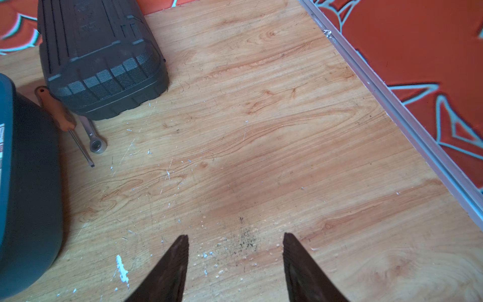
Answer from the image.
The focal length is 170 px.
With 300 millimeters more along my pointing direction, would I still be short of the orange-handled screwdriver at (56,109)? no
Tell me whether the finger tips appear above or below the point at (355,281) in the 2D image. The finger tips appear above the point at (355,281) in the 2D image.
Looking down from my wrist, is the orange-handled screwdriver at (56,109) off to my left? yes
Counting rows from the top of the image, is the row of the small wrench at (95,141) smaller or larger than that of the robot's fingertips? The row number is smaller for the small wrench at (95,141).
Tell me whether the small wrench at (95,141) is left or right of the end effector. The small wrench at (95,141)? left.
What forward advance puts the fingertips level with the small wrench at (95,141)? Around 15 centimeters to go.
